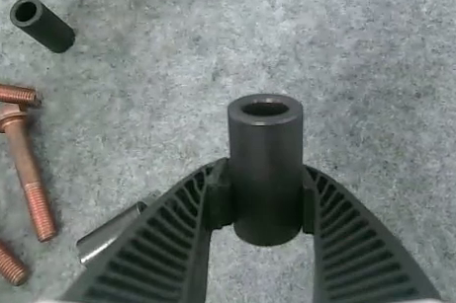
Prompt: How wide is the sleeve located at (266, 161) from the gripper's point of view?
Response: Approximately 0.019 m.

Prompt: Length of the sleeve located at (266, 161)?
Response: That's around 0.041 m.

